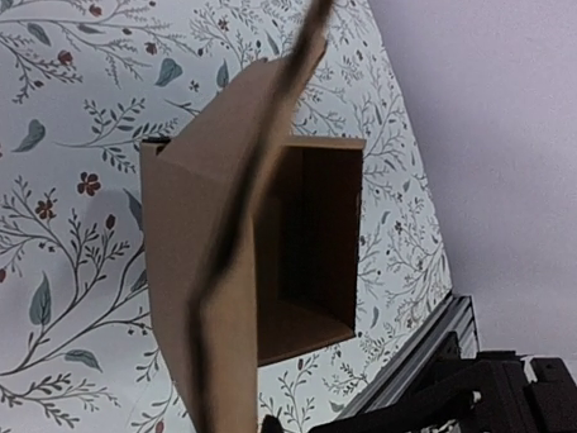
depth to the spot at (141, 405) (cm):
26
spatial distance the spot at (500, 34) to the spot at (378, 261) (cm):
42
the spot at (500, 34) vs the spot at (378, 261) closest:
spot at (378, 261)
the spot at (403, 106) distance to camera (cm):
66
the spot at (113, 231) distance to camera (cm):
27
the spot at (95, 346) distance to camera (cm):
25
